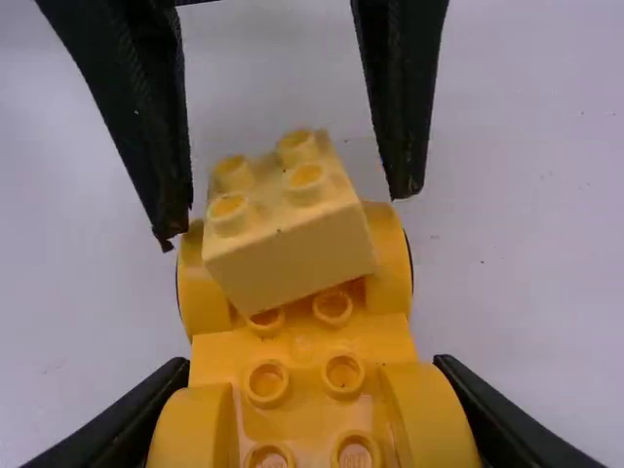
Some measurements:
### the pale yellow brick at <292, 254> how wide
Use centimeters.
Roughly 3.2 cm.

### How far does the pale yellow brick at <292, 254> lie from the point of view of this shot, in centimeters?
Roughly 7.8 cm.

